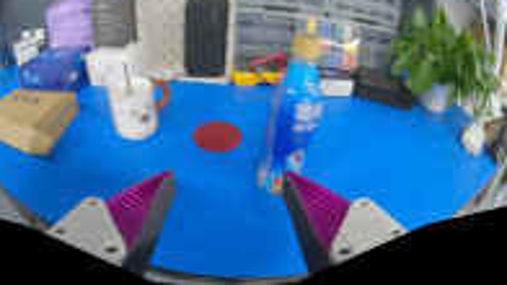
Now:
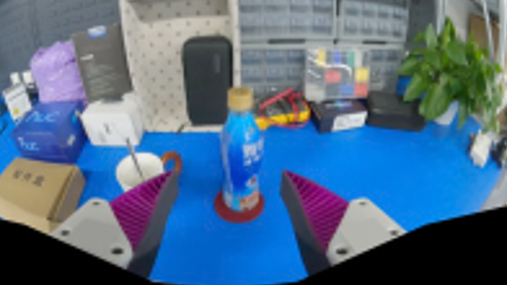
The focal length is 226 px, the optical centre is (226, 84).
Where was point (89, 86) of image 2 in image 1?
[98, 32]
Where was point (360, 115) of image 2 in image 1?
[347, 83]
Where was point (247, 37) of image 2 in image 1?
[244, 1]
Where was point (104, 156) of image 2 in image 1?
[101, 94]
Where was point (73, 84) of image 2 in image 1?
[84, 31]
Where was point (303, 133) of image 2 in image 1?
hidden
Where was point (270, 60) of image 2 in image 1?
[264, 25]
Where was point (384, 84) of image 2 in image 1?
[375, 64]
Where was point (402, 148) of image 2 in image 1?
[387, 120]
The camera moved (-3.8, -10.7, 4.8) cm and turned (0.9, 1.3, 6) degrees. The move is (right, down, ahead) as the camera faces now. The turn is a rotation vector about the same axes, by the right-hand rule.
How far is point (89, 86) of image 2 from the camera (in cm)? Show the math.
Match in image 1: (98, 32)
Lens distortion: too large to triangulate
Depth by eye ≈ 51.9 cm
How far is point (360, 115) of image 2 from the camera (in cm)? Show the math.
Match in image 1: (347, 83)
Lens distortion: too large to triangulate
Depth by eye ≈ 50.7 cm
